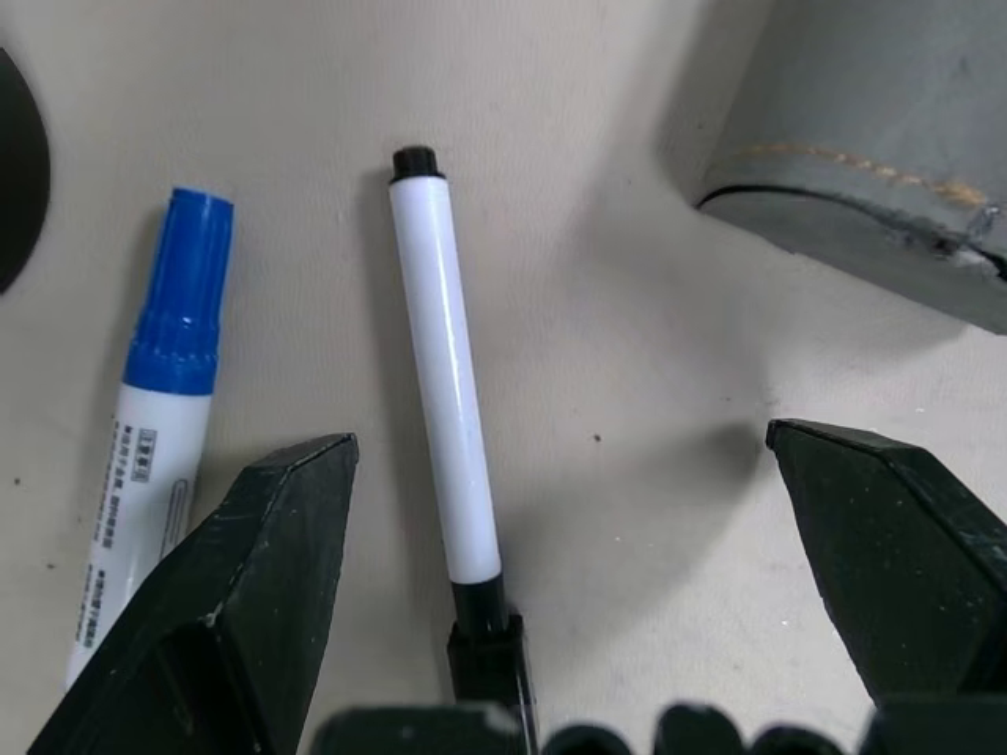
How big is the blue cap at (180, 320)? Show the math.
Actual span ≈ 3.4 cm
Edge pixels: (166, 393), (206, 194)
Span in the image = √((206 - 166)² + (393 - 194)²) = 203 px
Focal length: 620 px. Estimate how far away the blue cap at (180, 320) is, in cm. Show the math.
Depth = focal length · actual span / span in the image = 620 · 3.4 / 203 = 10.4 cm
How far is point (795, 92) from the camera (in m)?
0.086
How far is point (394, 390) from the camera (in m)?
0.111
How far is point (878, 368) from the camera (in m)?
0.108
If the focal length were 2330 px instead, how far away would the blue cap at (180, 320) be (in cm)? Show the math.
Depth = focal length · actual span / span in the image = 2330 · 3.4 / 203 = 39.0 cm
